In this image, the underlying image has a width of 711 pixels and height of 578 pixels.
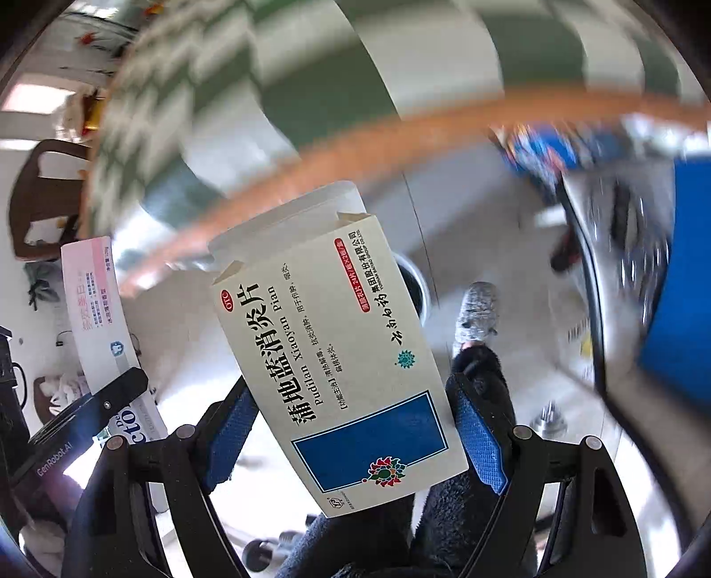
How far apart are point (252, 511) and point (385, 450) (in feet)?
5.491

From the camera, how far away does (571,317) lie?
57.9 cm

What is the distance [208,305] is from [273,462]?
75.8cm

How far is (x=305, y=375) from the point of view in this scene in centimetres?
10.6

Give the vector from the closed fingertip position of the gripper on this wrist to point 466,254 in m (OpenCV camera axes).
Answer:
(0.302, -0.159, 0.549)

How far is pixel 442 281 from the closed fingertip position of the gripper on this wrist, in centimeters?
63.2

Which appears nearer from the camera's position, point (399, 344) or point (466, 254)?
point (399, 344)

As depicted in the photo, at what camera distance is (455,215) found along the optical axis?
2.195ft

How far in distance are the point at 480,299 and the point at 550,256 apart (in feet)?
0.820

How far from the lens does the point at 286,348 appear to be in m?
0.105

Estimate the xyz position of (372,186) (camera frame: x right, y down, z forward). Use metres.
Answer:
(0.053, -0.319, 0.716)

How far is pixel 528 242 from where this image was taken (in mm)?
615

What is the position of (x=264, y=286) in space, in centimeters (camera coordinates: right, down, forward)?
(-3.5, -0.6, 10.4)

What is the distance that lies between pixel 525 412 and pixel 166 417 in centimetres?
186.6

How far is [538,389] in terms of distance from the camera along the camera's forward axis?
64.8 centimetres

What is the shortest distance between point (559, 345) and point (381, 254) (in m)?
0.785

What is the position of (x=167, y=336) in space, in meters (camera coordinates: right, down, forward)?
(-0.992, 0.191, 1.203)

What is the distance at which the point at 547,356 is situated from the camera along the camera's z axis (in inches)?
24.83

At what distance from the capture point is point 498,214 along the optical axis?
63.0 cm

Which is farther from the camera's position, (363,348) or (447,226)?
(447,226)

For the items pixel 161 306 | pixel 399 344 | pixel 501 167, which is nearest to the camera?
pixel 399 344

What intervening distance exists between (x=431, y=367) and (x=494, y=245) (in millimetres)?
671

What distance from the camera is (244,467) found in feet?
3.660

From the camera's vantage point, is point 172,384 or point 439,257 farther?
point 172,384

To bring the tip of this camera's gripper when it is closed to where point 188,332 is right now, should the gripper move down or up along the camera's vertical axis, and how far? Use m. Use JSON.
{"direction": "down", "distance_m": 0.117}

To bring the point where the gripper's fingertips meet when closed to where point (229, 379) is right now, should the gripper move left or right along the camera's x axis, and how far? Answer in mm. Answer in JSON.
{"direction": "left", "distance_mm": 532}

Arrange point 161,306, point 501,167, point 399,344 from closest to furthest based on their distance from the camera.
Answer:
point 399,344 < point 501,167 < point 161,306
